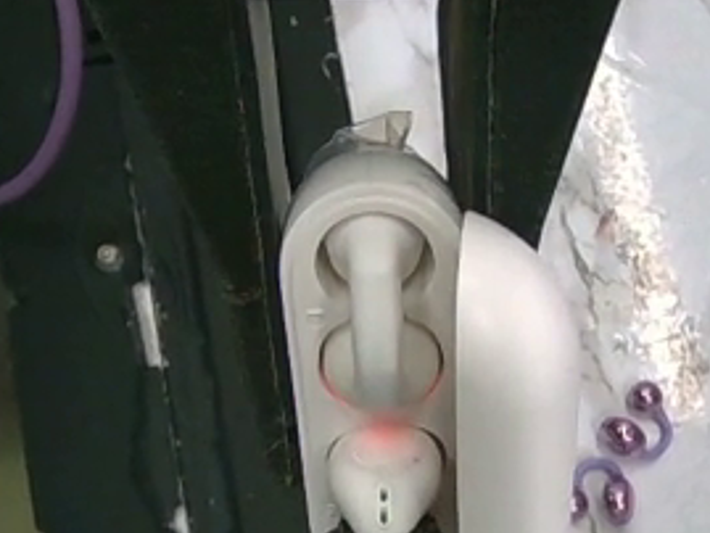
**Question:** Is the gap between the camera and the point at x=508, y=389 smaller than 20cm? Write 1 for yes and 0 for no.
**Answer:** 1

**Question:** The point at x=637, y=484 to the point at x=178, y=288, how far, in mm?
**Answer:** About 201mm

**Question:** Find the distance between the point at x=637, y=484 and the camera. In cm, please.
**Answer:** About 38cm

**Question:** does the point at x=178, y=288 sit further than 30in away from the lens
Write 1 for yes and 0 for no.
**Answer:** 0

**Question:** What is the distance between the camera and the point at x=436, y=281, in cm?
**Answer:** About 13cm

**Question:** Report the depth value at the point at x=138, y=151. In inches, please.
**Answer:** About 18in

